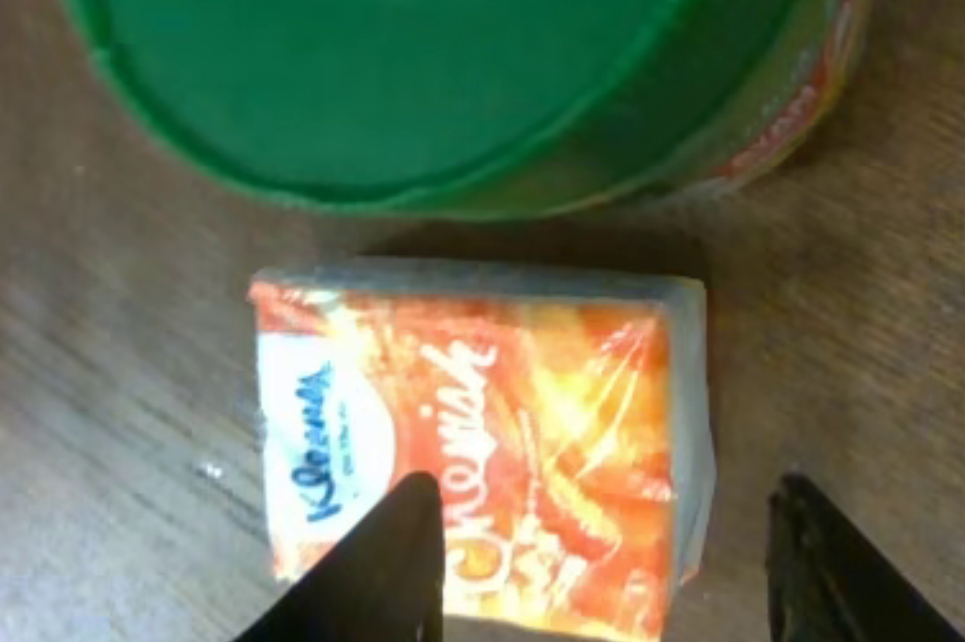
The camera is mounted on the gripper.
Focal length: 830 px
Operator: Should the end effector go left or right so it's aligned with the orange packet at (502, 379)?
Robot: left
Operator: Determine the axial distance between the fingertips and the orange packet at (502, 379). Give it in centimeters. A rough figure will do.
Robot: 3
